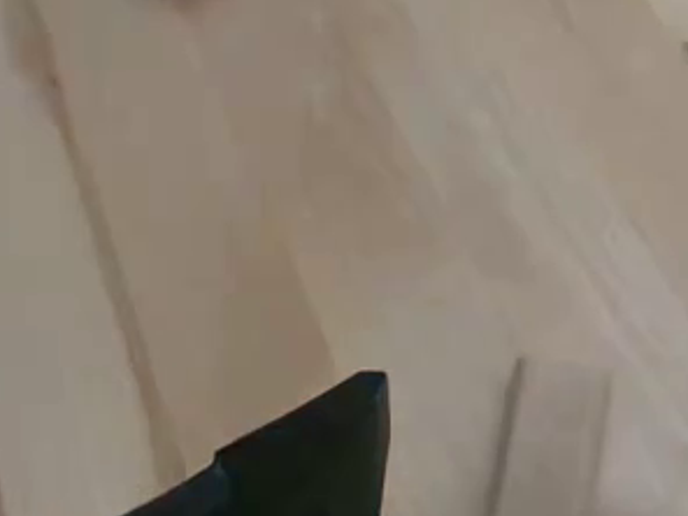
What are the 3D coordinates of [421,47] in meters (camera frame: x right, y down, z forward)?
(0.026, -0.069, 0.248)

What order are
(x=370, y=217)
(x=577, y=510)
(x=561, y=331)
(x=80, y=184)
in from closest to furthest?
(x=577, y=510) < (x=561, y=331) < (x=370, y=217) < (x=80, y=184)

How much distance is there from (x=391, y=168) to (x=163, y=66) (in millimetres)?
90

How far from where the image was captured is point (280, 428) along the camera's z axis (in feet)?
0.28

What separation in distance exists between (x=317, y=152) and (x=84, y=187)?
7.4 centimetres

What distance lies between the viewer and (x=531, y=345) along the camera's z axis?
7.86 inches

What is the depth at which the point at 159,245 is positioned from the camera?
9.44 inches

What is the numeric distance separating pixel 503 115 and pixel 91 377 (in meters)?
0.14

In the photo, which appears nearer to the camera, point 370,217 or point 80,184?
point 370,217

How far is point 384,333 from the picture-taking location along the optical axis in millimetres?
211

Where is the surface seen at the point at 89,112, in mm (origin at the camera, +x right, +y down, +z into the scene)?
(-81, -48, 267)

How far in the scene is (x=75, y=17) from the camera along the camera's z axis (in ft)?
0.94

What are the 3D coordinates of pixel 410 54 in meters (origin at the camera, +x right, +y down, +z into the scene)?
(0.023, -0.067, 0.248)

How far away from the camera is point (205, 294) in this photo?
22.9cm

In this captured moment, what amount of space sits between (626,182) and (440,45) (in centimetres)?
7.8

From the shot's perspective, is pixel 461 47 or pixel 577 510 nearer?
pixel 577 510

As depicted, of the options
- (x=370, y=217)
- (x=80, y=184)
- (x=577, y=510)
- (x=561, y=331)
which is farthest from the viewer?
(x=80, y=184)

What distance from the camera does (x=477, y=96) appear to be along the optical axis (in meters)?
0.24

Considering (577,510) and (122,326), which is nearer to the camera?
(577,510)

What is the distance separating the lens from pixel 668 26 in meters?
0.23

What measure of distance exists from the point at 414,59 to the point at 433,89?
0.046 ft

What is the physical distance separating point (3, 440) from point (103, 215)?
70 millimetres

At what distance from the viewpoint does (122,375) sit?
0.23m
